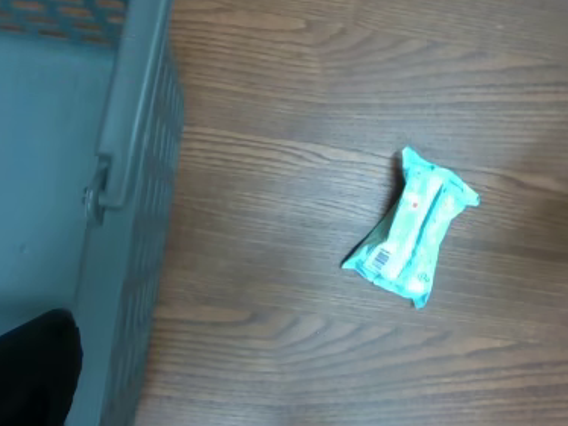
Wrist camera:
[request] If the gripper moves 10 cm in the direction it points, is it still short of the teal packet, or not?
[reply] yep
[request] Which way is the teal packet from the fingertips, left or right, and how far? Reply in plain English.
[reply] Looks like 5.6 cm to the right.
